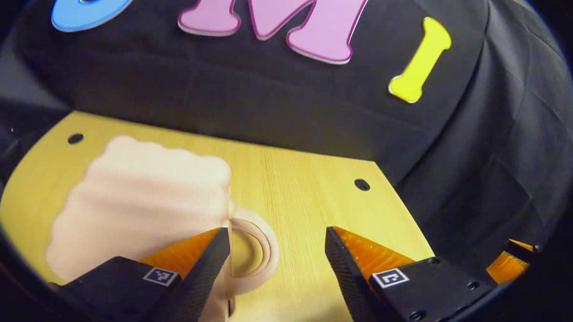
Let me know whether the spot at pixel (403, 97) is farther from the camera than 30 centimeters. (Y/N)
Y

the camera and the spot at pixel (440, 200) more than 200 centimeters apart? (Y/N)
N

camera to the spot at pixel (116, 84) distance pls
32.2 centimeters

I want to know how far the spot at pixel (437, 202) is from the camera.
67.2 centimeters

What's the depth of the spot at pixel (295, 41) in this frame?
31.9 centimeters

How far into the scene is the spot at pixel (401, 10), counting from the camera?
26.3 centimeters

